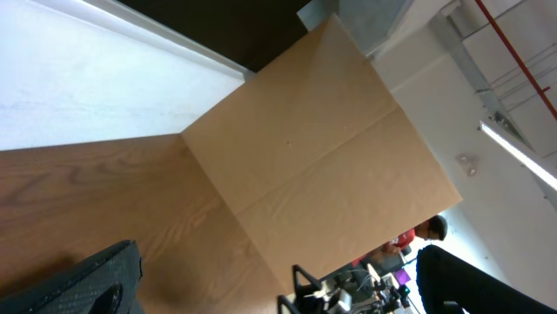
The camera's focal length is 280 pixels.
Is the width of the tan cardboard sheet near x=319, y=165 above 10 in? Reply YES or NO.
YES

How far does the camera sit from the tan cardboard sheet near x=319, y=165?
Estimated at 109.5 cm.

